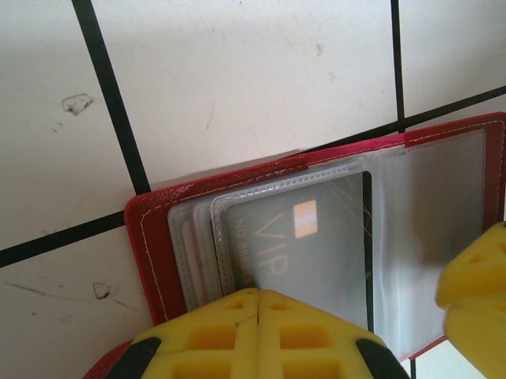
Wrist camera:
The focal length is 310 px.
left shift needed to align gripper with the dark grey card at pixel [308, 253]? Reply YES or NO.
NO.
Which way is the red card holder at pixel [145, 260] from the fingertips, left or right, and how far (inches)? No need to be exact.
1 in to the left.
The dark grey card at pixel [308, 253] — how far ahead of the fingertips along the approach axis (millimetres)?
Approximately 12 mm.
